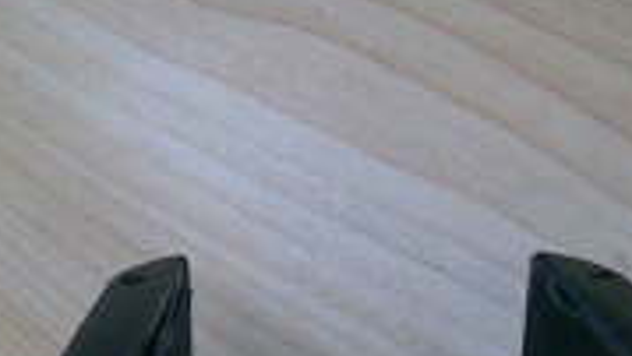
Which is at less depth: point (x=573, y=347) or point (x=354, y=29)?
Point (x=573, y=347)
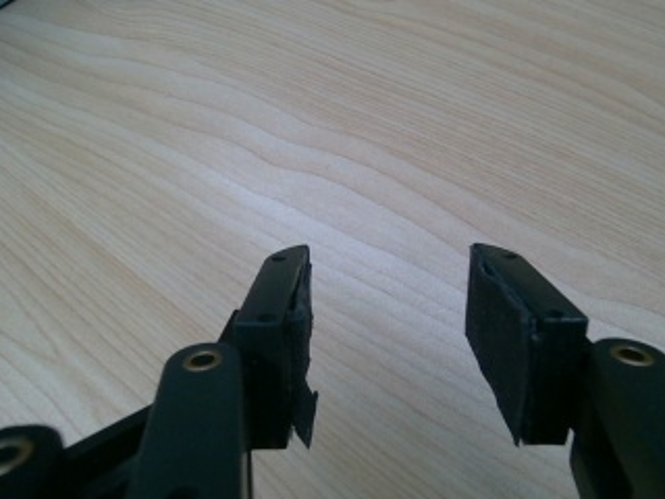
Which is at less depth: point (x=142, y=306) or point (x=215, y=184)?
Point (x=142, y=306)
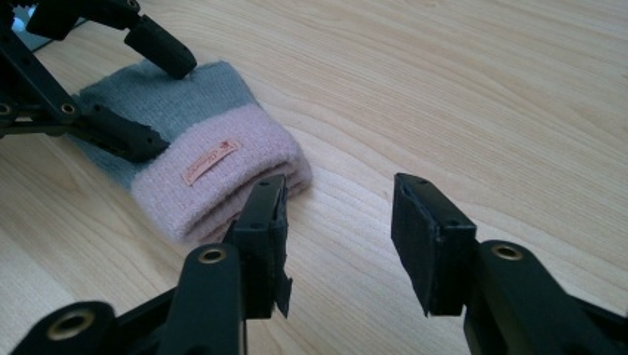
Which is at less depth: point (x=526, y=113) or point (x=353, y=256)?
Point (x=353, y=256)
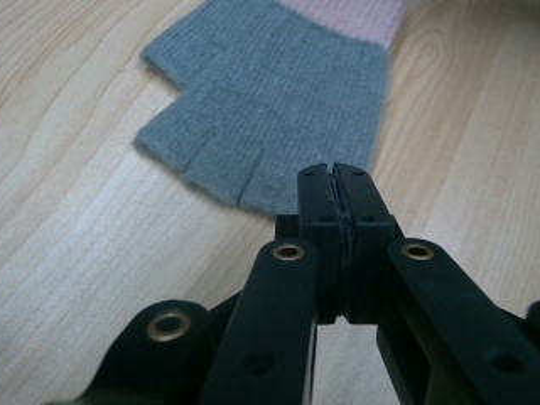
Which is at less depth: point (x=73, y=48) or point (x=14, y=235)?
Point (x=14, y=235)
